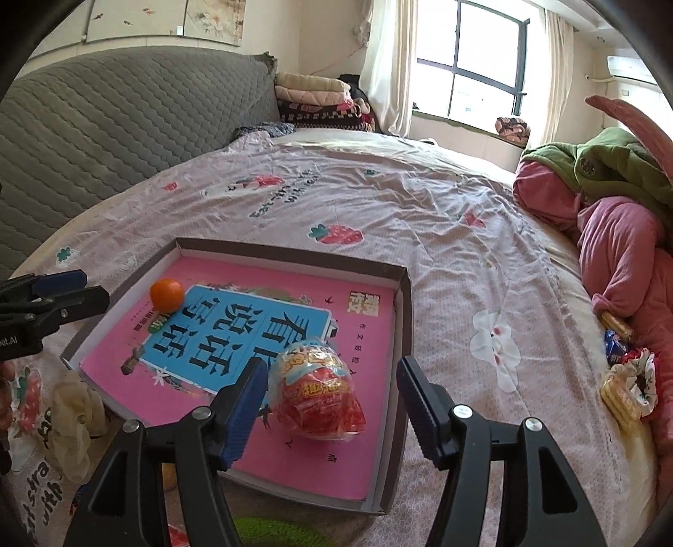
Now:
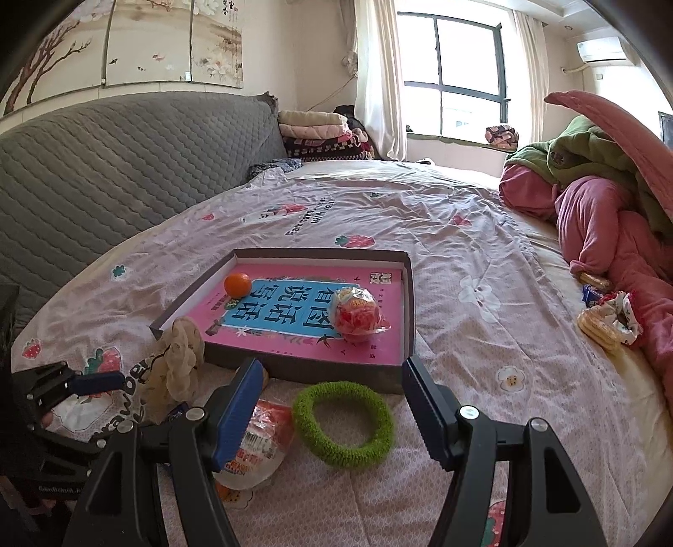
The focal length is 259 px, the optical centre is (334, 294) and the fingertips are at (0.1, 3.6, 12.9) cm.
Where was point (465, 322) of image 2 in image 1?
[478, 399]
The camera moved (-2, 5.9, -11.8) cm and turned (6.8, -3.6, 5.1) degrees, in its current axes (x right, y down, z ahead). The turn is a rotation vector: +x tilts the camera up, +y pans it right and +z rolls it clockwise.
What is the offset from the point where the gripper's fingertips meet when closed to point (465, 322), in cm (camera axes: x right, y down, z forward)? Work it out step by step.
Same point in image 1: (478, 399)
Lens distortion: too large to triangulate
Depth ≈ 27.3 cm
Right of the camera ≈ 15.4 cm
Down from the camera ≈ 3.2 cm
From the fingertips = (right, down, depth) − fingertips = (15.4, 3.2, 27.3) − (0.1, 3.6, 12.9) = (15.3, -0.4, 14.4) cm
Between the fingers? no
